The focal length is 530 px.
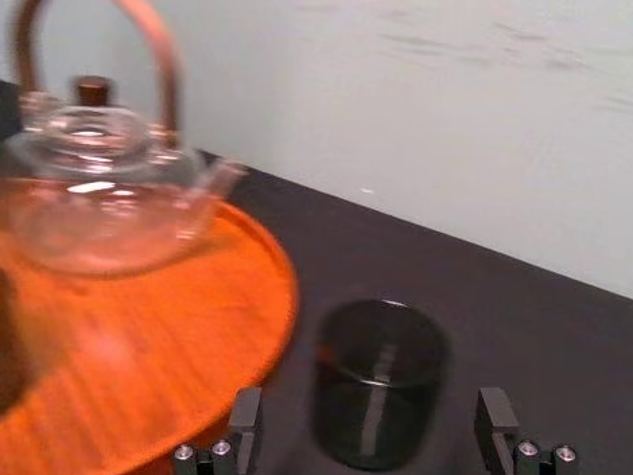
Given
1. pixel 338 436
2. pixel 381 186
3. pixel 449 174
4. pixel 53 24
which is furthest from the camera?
pixel 53 24

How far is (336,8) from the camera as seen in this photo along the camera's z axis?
48.0 cm

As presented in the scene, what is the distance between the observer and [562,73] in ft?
1.309

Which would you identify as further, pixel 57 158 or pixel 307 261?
pixel 307 261

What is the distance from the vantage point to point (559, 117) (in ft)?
1.347

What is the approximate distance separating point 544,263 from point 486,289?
8.7 cm

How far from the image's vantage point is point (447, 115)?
0.458 metres

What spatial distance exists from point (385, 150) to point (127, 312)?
27.7 centimetres

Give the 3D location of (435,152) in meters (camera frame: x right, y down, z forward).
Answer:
(0.108, -0.077, 0.475)

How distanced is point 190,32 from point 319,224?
265mm

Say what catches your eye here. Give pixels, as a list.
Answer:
- glass [381, 378]

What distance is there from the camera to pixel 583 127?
40.3 cm

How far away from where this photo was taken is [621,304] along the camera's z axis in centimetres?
40.3

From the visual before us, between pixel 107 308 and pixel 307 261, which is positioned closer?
pixel 107 308

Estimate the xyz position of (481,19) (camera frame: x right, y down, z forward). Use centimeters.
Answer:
(13.2, -17.5, 41.7)

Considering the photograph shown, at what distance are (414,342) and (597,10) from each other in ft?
0.938

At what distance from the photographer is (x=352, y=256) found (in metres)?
0.434

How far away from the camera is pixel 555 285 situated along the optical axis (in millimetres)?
419
